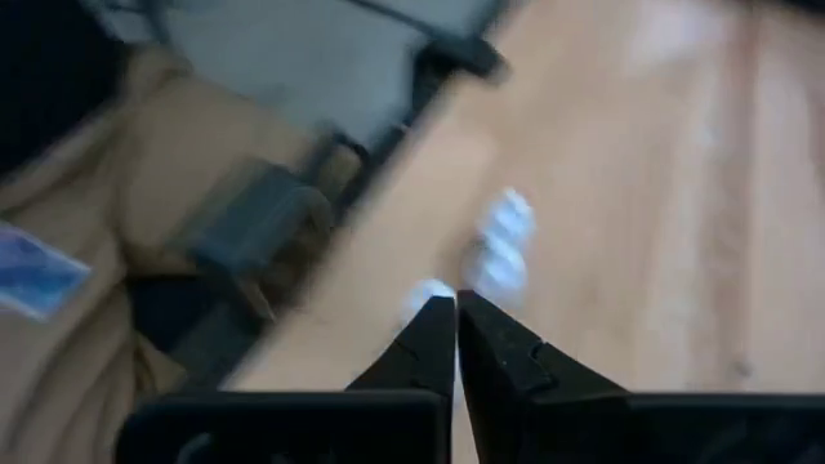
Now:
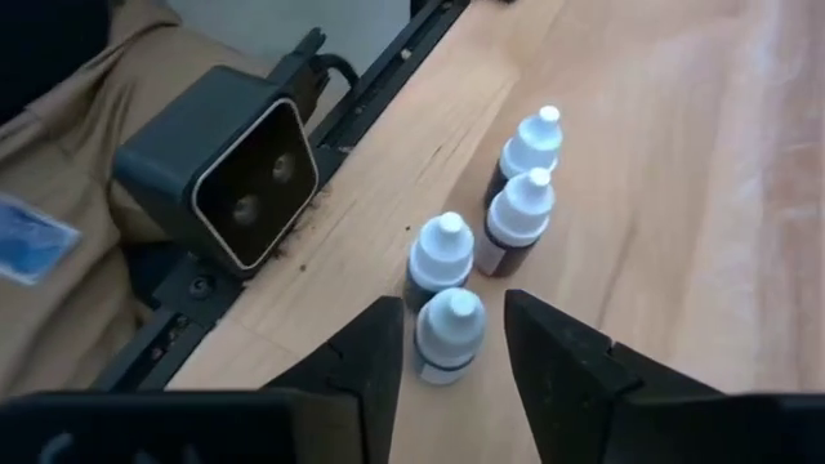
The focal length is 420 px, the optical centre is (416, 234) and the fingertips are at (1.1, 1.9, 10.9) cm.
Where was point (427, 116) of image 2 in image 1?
[419, 184]
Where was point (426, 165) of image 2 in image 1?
[418, 231]
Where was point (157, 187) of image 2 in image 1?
[217, 261]
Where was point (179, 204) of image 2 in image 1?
[234, 273]
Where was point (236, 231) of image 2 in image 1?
[268, 288]
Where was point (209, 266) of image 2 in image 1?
[237, 312]
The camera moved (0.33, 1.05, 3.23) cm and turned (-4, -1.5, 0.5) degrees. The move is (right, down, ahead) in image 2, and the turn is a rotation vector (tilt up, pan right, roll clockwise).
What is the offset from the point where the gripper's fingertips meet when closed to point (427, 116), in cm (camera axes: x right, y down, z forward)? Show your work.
Same point in image 1: (419, 184)
Lens distortion: small
Without the rotation = (419, 184) rotated by (4, 1.5, -0.5) degrees = (430, 154)
Parallax in y = 154 − 116 = 38 px
Pixels from centre = 154 − 234 = -80 px
Depth = (focal length × move down − pixels from centre × move ahead) ÷ parallax = (420 × 1.05 − (-80) × 3.23) ÷ 38 = (441 − (-258.4)) ÷ 38 = 699.4 ÷ 38 = 18.4 cm
Right of the camera = (x − centre x) × depth ÷ focal length = (427 − 416) × 18.4 ÷ 420 = 0.5 cm
Down from the camera = (y − centre y) × depth ÷ focal length = (116 − 234) × 18.4 ÷ 420 = -5.2 cm
Offset = (right, down, depth) − fingertips = (0.5, -5.2, 18.4) − (1.1, 1.9, 10.9) = (-0.6, -7.1, 7.5) cm
Between the fingers? no
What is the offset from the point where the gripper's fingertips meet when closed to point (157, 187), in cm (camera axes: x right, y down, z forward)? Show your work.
Same point in image 1: (217, 261)
Lens distortion: small
Without the rotation = (217, 261) rotated by (4, 1.5, -0.5) degrees = (231, 233)
Parallax in x = 231 − 157 = 74 px
Pixels from centre = 231 − 416 = -185 px
Depth = (focal length × move right − pixels from centre × move ahead) ÷ parallax = (420 × 0.33 − (-185) × 3.23) ÷ 74 = (138.6 − (-597.55)) ÷ 74 = 736.15 ÷ 74 = 9.9 cm
Right of the camera = (x − centre x) × depth ÷ focal length = (157 − 416) × 9.9 ÷ 420 = -6.1 cm
Down from the camera = (y − centre y) × depth ÷ focal length = (187 − 234) × 9.9 ÷ 420 = -1.1 cm
Offset = (right, down, depth) − fingertips = (-6.1, -1.1, 9.9) − (1.1, 1.9, 10.9) = (-7.2, -3.0, -1.0) cm
Between the fingers? no
